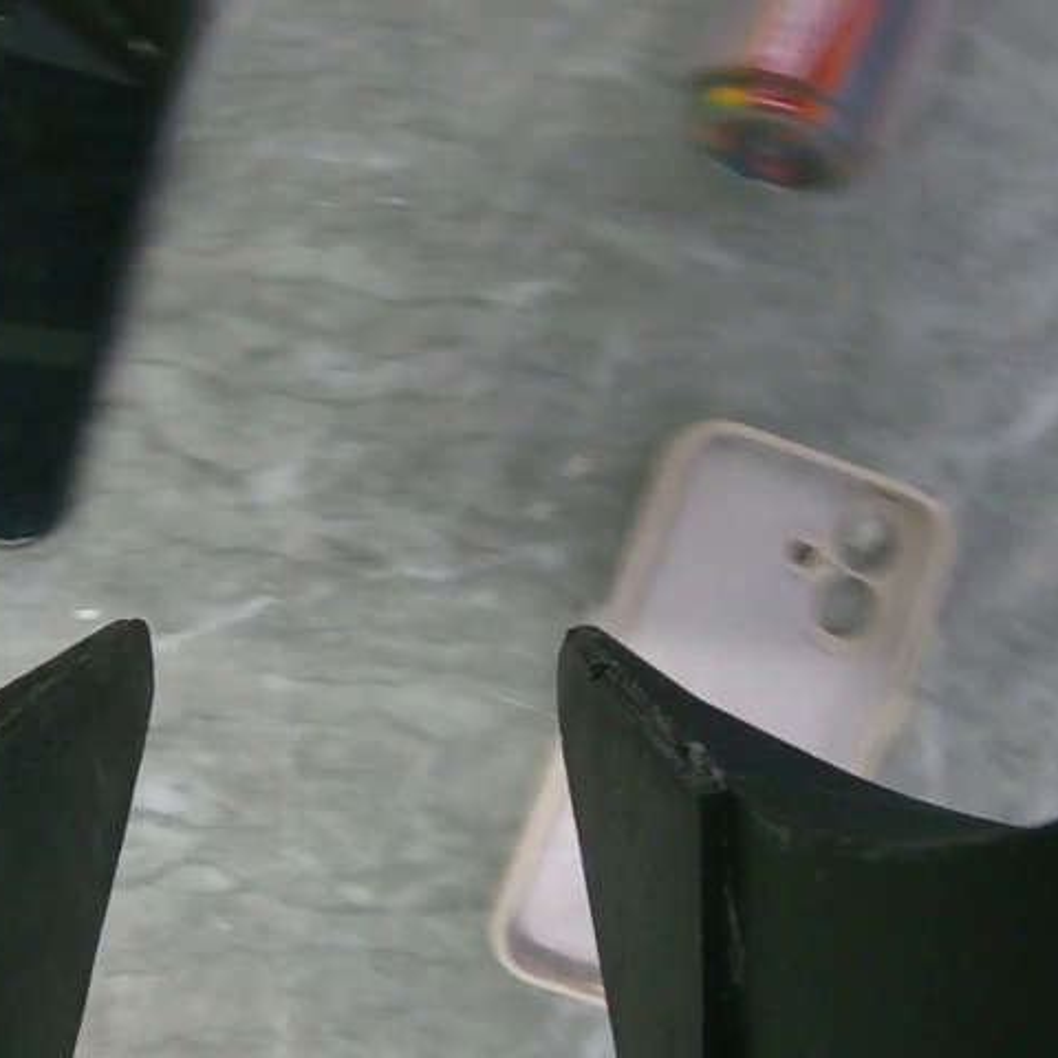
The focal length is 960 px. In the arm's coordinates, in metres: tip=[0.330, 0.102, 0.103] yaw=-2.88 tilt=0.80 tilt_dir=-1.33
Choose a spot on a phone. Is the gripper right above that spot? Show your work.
Phone: at (14, 98)
Spot straight below the gripper: (364, 573)
Offset right in the picture ≈ -0.082 m
Offset up in the picture ≈ 0.113 m
Picture right, in the arm's axes = (cos(yaw), sin(yaw)) = (cos(-2.88), sin(-2.88)) = (-0.966, -0.259)
Picture up, in the arm's axes = (-sin(yaw), cos(yaw)) = (0.259, -0.966)
Move = offset right × picture right + offset up × picture up = -0.082 × (-0.966, -0.259) + 0.113 × (0.259, -0.966) = (0.108, -0.088) m
New position = tip + move = (0.330, 0.102) + (0.108, -0.088) = (0.438, 0.014) m
Length of the move = √(0.108² + (-0.088)²) = 0.139 m
Lined up (within 0.02 m)? 0.139 ≥ 0.02, so no
